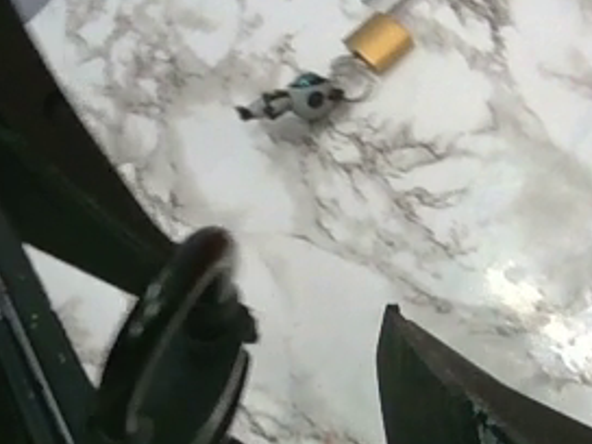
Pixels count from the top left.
- What is the distance between pixel (486, 68) and pixel (90, 290), measured point to point, in inches? No need to be exact.
- roughly 10 in
- please estimate depth for pixel (342, 251)
Give it in inches. No need to be exact.
- roughly 17 in
- Is the distance from the camera to pixel (44, 397) smaller than the distance from the camera to pixel (551, 192)?
- no
